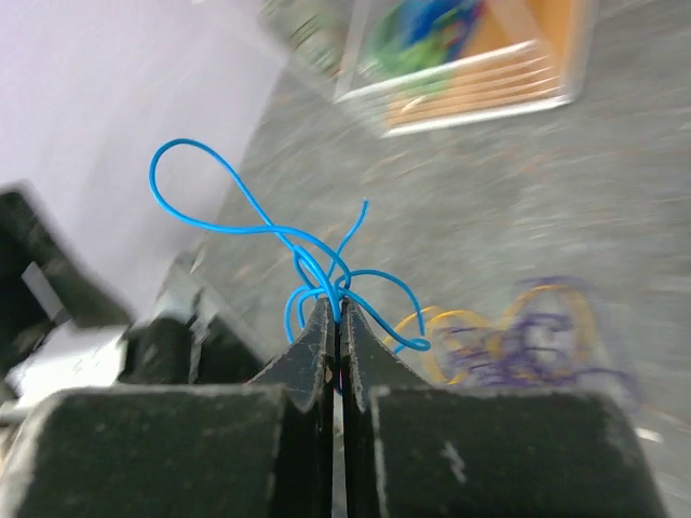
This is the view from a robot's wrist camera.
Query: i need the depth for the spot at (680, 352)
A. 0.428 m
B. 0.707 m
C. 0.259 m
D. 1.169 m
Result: C
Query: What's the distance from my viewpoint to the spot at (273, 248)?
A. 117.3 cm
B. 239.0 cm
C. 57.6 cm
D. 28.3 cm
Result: C
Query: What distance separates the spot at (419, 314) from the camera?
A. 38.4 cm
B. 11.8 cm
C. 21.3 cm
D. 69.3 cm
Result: A
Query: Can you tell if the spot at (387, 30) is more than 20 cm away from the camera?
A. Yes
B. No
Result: A
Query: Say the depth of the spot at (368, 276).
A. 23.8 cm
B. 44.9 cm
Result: B
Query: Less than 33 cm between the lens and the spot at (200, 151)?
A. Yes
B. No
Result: B
